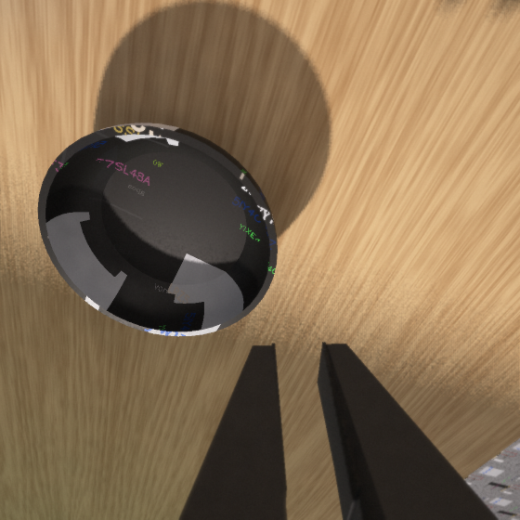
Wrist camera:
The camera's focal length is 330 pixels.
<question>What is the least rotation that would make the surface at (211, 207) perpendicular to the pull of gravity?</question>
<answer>Approx. 0°</answer>
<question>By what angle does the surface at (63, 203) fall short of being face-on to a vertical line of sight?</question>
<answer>Approx. 72°</answer>
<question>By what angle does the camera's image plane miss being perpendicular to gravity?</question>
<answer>Approx. 32°</answer>
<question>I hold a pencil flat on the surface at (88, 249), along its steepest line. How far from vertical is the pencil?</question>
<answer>Approx. 36°</answer>
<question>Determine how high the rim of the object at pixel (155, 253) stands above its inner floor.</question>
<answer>Approx. 20 mm</answer>
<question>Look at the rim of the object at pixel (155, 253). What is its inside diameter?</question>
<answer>Approx. 81 mm</answer>
